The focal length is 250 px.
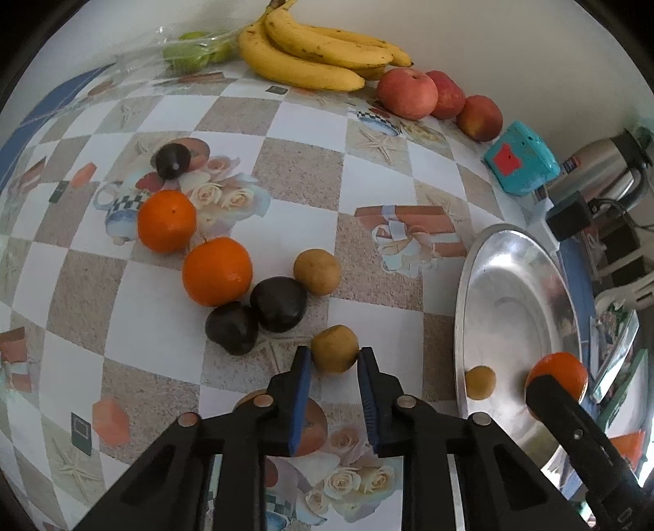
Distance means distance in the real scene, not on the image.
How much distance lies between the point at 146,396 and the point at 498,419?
0.831ft

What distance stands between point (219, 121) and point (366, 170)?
13.7 centimetres

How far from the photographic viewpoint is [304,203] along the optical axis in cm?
16.6

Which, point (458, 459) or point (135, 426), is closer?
point (458, 459)

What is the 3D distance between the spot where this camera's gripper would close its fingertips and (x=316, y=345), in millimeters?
10

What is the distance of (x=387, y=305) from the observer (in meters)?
0.159

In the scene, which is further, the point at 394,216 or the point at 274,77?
the point at 274,77

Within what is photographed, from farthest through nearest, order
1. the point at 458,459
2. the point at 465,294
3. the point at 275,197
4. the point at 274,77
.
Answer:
1. the point at 274,77
2. the point at 275,197
3. the point at 465,294
4. the point at 458,459

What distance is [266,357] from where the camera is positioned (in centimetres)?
12.9

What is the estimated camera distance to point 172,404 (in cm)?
10.5

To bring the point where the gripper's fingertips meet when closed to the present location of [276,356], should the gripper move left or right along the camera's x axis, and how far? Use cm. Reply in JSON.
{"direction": "left", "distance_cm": 2.9}

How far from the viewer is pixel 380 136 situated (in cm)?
21.4

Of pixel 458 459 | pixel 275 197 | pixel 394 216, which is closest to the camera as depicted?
pixel 458 459

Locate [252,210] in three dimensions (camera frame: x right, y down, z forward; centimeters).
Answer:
(-5.1, -5.1, 15.4)

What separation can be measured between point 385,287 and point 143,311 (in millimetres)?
152

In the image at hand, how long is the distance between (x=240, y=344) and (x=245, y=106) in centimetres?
21.3

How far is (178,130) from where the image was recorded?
15.7 cm

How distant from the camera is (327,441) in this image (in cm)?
12.3

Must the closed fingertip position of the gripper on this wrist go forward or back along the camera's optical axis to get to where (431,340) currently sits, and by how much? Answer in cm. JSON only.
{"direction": "forward", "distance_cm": 3.0}

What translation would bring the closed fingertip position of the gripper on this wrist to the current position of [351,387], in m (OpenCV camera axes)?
(0.012, 0.023, 0.006)

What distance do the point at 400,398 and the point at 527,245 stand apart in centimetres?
22.5

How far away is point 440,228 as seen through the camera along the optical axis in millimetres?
195

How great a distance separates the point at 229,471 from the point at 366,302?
12.5cm

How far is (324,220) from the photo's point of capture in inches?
6.50

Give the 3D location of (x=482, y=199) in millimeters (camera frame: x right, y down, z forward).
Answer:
(169, -98, 233)

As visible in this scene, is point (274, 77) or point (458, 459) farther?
point (274, 77)

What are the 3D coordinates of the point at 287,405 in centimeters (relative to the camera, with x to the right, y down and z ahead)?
(-1.5, 4.1, 7.9)
